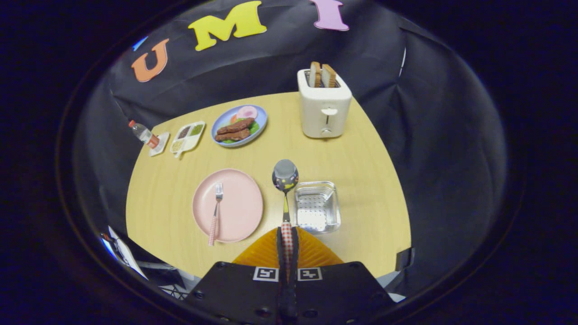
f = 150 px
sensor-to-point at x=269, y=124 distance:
470 mm
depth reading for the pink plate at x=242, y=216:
301 mm
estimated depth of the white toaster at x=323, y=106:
303 mm
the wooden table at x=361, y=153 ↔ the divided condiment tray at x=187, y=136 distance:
615 mm
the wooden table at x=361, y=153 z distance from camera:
387 mm
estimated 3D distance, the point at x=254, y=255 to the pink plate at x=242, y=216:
246 mm
